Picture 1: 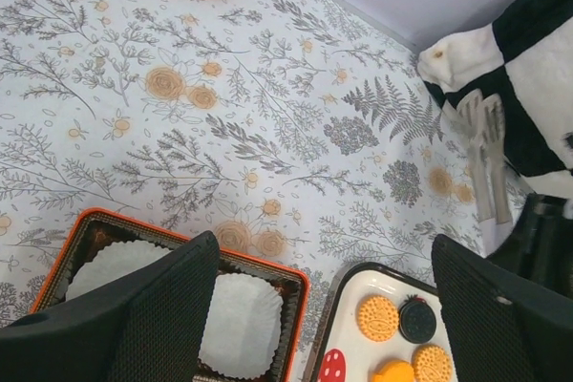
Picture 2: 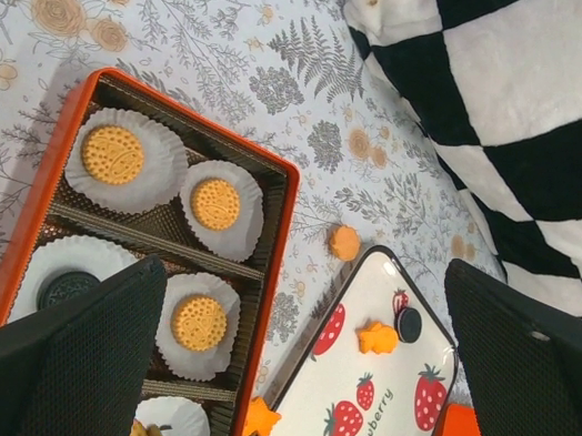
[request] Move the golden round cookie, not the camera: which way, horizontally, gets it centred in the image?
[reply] right
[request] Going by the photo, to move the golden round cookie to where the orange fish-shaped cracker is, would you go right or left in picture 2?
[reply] right
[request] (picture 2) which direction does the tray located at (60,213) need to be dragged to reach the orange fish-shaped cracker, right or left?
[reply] right
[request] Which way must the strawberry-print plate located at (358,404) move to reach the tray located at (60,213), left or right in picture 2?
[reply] left
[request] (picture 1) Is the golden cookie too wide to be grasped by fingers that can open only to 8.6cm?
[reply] no
